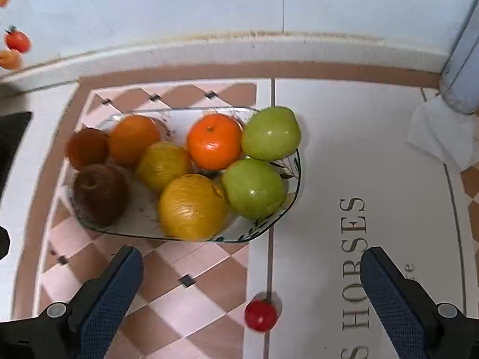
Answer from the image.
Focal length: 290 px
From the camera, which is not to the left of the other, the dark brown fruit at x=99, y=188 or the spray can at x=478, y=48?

the spray can

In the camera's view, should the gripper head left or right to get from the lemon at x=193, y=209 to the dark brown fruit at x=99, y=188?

left

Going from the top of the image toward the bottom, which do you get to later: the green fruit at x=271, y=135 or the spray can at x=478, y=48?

the green fruit

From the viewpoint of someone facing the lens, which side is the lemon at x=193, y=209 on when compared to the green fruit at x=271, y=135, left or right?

right

